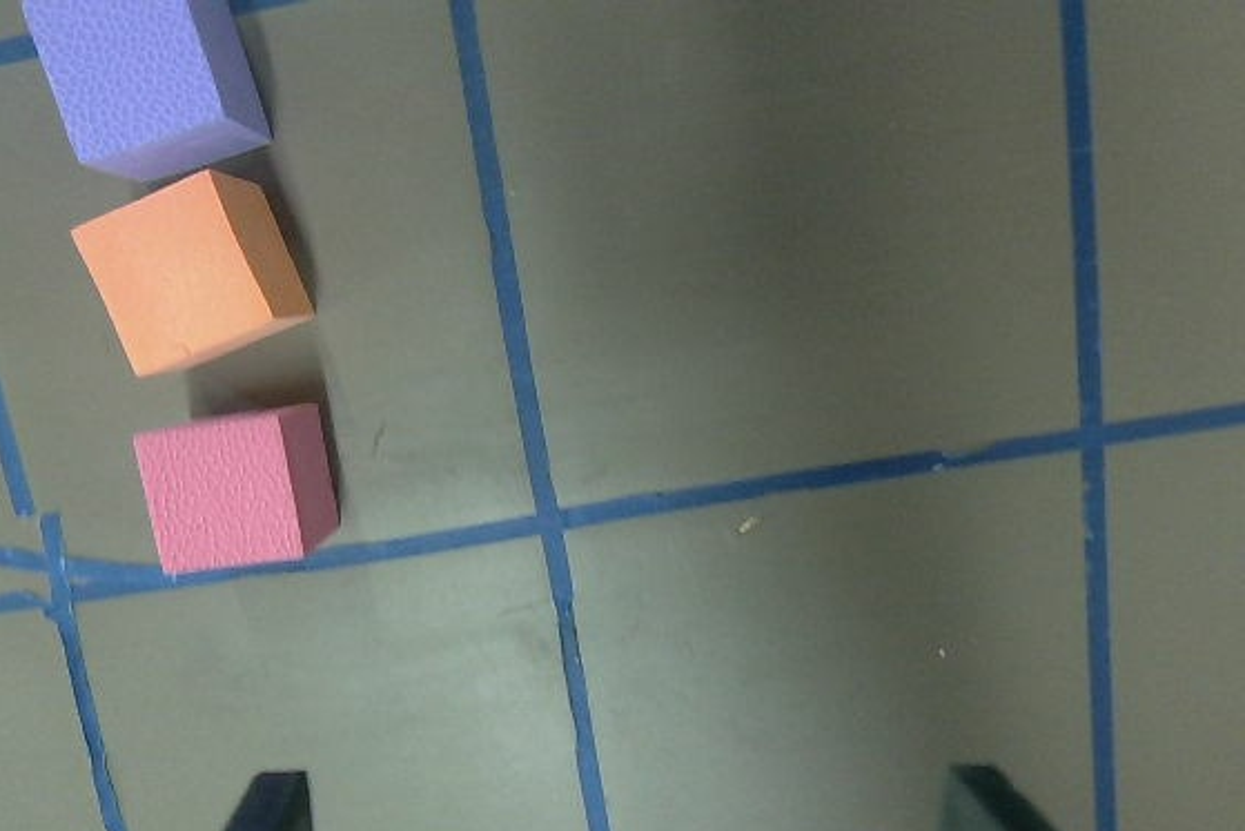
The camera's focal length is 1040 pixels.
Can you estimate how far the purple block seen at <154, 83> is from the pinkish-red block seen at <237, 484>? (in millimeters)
149
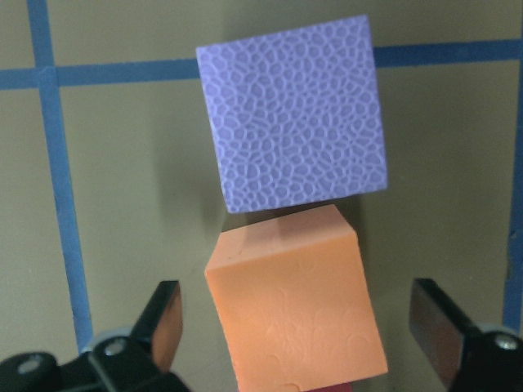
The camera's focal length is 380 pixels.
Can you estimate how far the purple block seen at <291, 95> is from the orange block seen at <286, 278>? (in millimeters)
67
